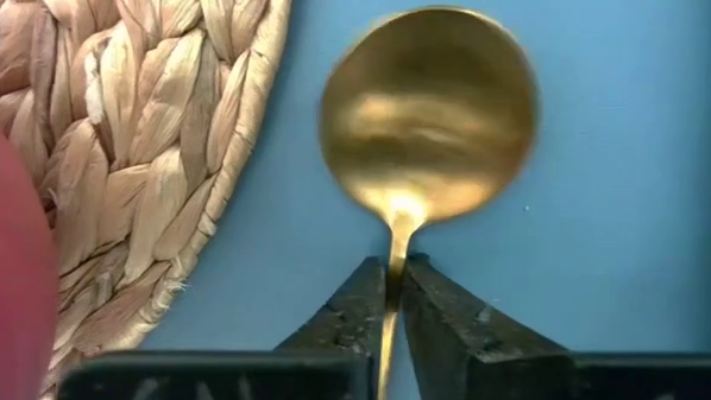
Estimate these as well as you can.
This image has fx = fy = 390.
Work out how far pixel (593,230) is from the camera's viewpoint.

98 mm.

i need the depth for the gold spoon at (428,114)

96 mm.

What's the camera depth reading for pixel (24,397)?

78 mm.

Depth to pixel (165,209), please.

98 mm.

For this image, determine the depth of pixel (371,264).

98 mm.

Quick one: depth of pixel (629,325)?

103 mm.

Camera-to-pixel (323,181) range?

102 mm.

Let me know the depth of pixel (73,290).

103 mm.

